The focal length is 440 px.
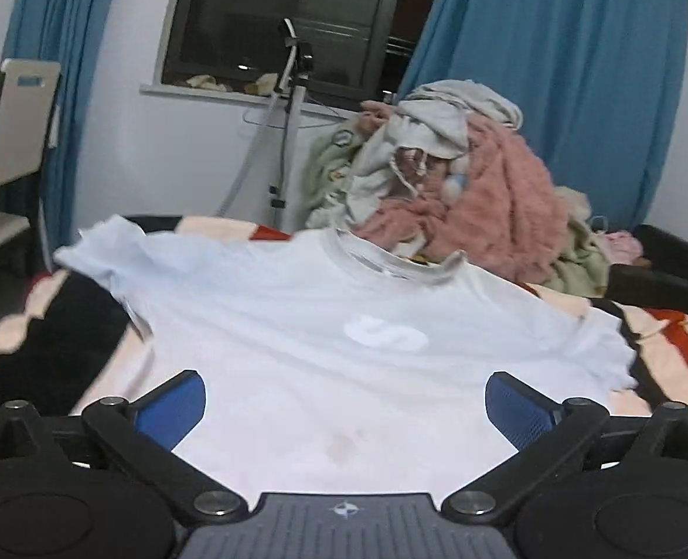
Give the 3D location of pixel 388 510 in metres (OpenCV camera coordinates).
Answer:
(0.007, 0.035, 0.059)

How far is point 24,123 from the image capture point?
0.979 meters

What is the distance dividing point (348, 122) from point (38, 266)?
4.192 feet

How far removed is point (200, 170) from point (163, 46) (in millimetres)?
573

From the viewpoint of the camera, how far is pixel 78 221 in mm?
1723

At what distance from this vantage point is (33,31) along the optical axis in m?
1.273

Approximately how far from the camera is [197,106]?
1645 mm

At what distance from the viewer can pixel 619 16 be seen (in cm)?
150.8

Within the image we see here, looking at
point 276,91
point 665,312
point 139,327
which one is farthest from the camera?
point 276,91

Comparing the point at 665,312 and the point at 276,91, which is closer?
the point at 665,312

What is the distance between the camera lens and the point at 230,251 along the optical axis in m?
0.573

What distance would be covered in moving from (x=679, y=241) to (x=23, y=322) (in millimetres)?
2220

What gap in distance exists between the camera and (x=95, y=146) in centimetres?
163.4

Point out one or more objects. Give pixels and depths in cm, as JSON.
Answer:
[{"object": "pale T-shirt", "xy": [343, 320], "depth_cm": 55.0}]

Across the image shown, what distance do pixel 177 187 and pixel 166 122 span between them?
28.6 cm

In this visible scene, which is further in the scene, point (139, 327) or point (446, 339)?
point (446, 339)

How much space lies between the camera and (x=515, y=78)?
163.5cm

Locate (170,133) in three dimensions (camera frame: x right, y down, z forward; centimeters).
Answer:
(-73.1, -60.9, 166.8)
